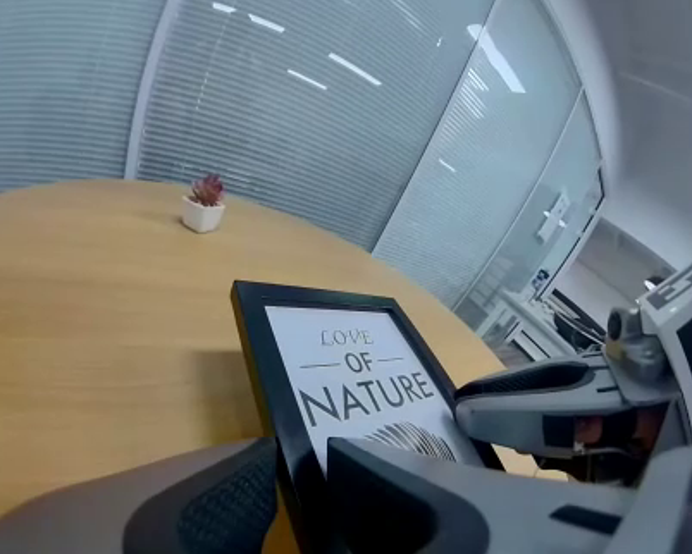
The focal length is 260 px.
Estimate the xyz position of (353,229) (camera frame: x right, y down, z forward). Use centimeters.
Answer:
(3.9, -22.7, 125.3)

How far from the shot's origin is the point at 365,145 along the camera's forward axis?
3.438 feet

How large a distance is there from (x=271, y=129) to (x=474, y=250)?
1.517m

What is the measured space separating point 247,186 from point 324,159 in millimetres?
322

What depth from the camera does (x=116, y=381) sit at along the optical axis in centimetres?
12.2

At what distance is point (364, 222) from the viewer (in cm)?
126.0

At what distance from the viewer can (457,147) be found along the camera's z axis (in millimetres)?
1249

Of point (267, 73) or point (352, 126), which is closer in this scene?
point (267, 73)

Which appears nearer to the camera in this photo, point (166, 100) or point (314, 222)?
point (166, 100)

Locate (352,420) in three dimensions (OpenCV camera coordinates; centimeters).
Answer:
(0.5, 7.6, 12.5)

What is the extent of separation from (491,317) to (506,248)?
2.689ft

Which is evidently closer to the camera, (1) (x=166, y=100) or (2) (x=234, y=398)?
(2) (x=234, y=398)

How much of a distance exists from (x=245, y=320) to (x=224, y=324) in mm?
116

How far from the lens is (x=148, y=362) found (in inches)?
5.83

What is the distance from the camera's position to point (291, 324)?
0.143 metres

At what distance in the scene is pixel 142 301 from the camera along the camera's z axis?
193 mm

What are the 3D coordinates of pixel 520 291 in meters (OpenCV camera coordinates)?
(1.903, 0.113, 2.631)

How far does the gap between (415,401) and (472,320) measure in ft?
8.399

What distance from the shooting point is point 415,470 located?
2.56 inches

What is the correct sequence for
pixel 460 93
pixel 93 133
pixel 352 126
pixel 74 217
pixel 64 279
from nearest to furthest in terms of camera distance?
pixel 64 279 < pixel 74 217 < pixel 93 133 < pixel 352 126 < pixel 460 93

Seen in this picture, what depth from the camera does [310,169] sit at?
3.278 ft

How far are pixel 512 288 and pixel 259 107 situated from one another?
8.702ft

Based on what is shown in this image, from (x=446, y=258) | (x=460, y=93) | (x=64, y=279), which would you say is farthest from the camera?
(x=446, y=258)
